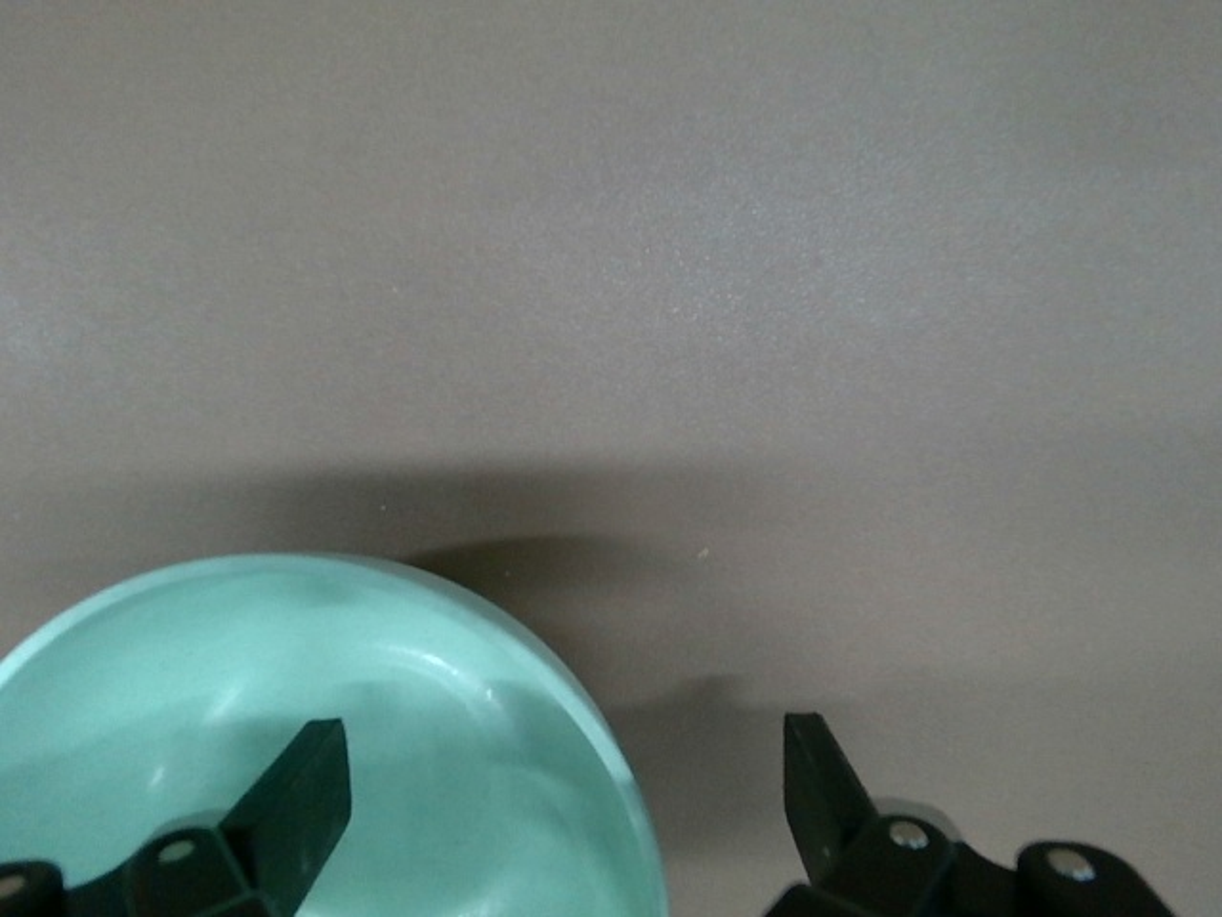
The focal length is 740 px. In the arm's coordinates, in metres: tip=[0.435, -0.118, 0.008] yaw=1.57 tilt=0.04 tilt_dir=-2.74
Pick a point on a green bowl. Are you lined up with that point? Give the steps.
Green bowl: pixel (382, 747)
Spot straight below the gripper: (567, 730)
Error right in the picture ~ -0.042 m
Error up in the picture ~ -0.005 m
Picture right, in the arm's axes = (cos(yaw), sin(yaw)) = (cos(1.57), sin(1.57)) = (0.001, 1.000)
Picture up, in the arm's axes = (-sin(yaw), cos(yaw)) = (-1.000, 0.001)
Move = error right * picture right + error up * picture up = -0.042 * (0.001, 1.000) + (-0.005) * (-1.000, 0.001) = (0.005, -0.042) m
New position = tip + move = (0.435, -0.118) + (0.005, -0.042) = (0.440, -0.160) m
Distance to move = sqrt(0.005**2 + (-0.042)**2) = 0.042 m
Lined up (within 0.02 m)? 0.042 >= 0.02, so no
